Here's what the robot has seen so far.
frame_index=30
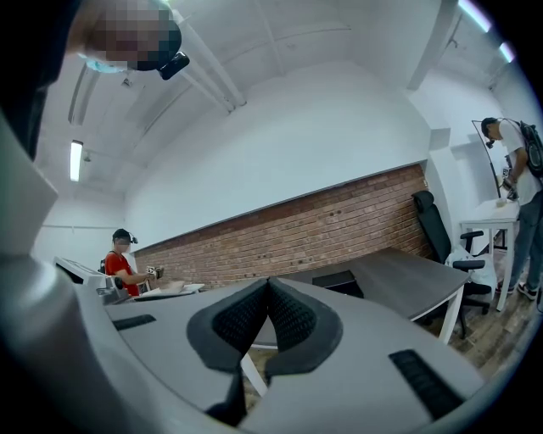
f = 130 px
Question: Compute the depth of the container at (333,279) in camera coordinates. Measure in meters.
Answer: 0.65

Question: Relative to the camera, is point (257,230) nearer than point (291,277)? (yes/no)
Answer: No.

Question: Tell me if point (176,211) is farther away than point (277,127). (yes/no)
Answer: Yes.

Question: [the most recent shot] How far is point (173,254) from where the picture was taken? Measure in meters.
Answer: 1.68

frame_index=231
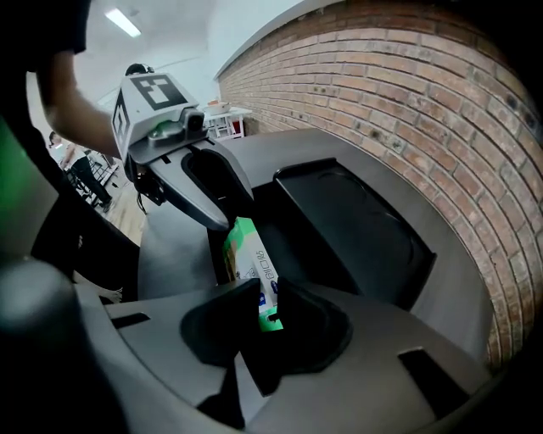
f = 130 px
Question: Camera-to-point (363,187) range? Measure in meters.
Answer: 0.18

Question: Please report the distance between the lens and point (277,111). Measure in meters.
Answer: 0.88

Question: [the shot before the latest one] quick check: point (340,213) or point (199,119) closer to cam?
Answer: point (340,213)

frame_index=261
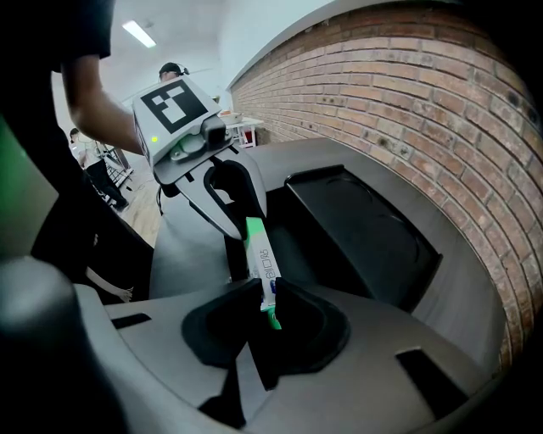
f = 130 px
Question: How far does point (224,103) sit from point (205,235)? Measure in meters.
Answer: 3.77

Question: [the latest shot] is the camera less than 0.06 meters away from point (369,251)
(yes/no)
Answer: No.

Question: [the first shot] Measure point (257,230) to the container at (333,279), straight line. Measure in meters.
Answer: 0.83

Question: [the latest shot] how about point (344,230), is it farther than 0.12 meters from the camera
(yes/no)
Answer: Yes.

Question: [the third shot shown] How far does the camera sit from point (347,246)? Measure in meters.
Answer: 0.13

